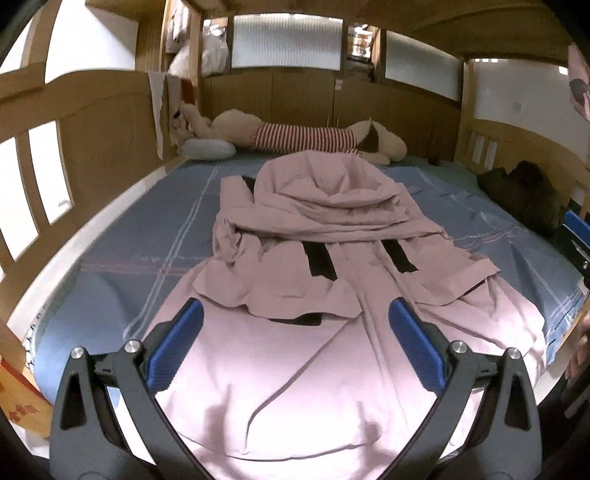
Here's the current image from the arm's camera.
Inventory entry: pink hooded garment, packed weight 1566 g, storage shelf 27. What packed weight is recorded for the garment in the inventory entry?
1566 g
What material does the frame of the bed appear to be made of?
Wood
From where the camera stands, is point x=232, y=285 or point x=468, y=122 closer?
point x=232, y=285
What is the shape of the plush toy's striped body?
The striped body is long and roughly cylindrical.
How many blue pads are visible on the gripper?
Two pads
